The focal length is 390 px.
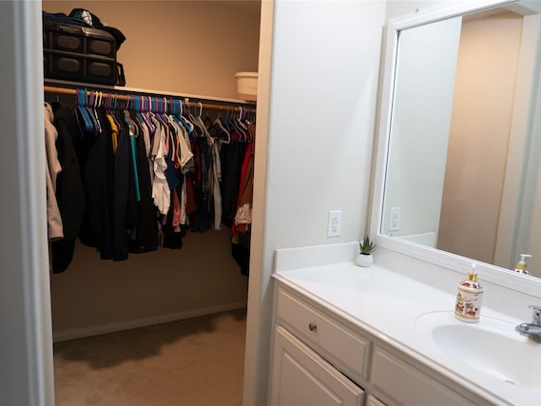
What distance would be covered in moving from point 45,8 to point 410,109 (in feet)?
7.59

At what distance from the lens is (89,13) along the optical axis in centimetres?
230

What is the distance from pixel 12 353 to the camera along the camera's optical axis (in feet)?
0.91

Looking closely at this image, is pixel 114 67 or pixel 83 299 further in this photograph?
pixel 83 299

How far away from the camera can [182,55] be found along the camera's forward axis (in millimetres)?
2996

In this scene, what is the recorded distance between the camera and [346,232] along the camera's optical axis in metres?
1.92

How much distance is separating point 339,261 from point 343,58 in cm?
94

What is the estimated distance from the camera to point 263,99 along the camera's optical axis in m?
1.63

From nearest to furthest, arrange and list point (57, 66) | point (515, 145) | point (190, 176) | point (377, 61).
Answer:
point (515, 145), point (377, 61), point (57, 66), point (190, 176)

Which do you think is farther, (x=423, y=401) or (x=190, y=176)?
(x=190, y=176)

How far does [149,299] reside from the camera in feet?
10.1

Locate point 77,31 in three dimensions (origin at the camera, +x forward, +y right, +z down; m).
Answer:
(2.19, -1.08, -0.96)

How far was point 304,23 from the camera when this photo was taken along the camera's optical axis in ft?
5.32

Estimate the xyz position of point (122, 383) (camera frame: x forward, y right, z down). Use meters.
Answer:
(2.33, -0.88, 1.07)

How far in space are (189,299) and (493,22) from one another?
9.10 ft

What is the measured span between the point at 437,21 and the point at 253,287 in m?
1.41

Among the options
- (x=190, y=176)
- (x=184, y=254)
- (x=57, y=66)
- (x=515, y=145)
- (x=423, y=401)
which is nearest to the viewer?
(x=423, y=401)

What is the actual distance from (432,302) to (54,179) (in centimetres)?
190

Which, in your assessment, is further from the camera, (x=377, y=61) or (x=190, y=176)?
(x=190, y=176)

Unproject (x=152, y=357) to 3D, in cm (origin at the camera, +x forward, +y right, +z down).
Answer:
(263, -79, 103)

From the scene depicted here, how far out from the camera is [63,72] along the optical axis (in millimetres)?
2238

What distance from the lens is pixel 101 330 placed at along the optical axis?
9.55ft

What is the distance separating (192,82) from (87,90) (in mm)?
919
